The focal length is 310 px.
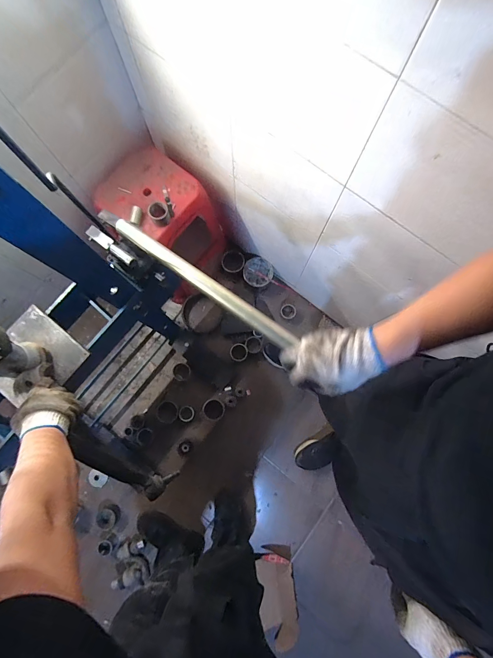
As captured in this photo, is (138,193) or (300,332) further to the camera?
(300,332)

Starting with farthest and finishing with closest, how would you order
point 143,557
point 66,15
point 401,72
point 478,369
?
1. point 143,557
2. point 66,15
3. point 401,72
4. point 478,369

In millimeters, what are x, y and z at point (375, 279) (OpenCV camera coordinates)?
(358, -137, 871)

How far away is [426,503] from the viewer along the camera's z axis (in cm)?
36.6

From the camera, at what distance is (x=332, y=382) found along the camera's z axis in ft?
1.50

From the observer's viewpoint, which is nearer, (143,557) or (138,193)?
(138,193)

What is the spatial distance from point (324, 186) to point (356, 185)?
8.5 centimetres

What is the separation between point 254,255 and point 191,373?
1.761 feet

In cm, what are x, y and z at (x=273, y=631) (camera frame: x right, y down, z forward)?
(9.5, 105.3, 109.2)

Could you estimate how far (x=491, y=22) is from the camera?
12.87 inches

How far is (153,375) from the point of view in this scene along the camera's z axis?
1.28 metres

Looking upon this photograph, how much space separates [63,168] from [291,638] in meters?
1.68

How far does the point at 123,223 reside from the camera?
66.5 centimetres

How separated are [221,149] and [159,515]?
4.178ft

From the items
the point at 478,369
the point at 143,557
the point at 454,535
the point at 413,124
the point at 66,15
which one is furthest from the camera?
the point at 143,557

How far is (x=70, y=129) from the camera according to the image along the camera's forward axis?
0.83 metres

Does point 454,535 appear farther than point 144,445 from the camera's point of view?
No

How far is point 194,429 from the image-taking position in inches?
49.27

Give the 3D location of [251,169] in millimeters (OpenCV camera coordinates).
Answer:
(13, -437, 863)

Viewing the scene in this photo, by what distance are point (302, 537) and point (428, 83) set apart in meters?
1.34

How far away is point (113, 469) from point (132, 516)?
719 mm

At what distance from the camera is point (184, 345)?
1.26 meters

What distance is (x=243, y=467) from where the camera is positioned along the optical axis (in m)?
1.24
